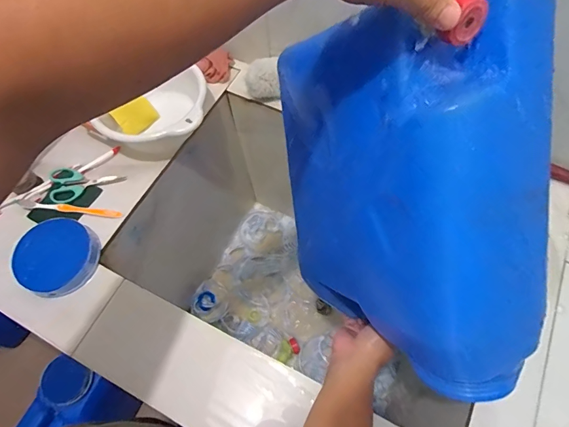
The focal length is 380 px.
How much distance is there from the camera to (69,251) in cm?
56.9

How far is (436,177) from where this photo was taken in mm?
348

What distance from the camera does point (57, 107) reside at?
21.4cm

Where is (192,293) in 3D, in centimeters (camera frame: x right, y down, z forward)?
(-23.5, 20.4, 95.5)

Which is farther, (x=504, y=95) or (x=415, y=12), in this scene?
(x=504, y=95)

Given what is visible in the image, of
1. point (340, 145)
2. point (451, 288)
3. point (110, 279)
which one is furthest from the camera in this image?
point (110, 279)

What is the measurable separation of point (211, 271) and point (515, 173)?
781mm

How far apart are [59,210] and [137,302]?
0.217 meters

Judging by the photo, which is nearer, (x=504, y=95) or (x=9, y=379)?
(x=504, y=95)

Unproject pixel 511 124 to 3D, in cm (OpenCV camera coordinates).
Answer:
(19.9, -7.8, 33.4)

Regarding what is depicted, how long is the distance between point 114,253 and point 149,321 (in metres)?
0.159

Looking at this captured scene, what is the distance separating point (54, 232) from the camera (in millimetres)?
576

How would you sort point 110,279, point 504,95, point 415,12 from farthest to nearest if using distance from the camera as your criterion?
point 110,279, point 504,95, point 415,12

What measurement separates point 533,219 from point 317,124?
248mm

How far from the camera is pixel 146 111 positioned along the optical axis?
68.5cm

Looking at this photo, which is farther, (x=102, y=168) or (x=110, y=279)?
(x=102, y=168)

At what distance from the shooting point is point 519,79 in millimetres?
331

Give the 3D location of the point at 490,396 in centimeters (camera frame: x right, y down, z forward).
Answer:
(21.6, 19.2, 39.7)

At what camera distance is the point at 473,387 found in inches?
15.31

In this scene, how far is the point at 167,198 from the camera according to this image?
0.712 meters

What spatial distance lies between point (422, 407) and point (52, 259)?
0.784m

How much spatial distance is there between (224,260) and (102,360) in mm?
511

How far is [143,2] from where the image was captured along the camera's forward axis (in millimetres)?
212
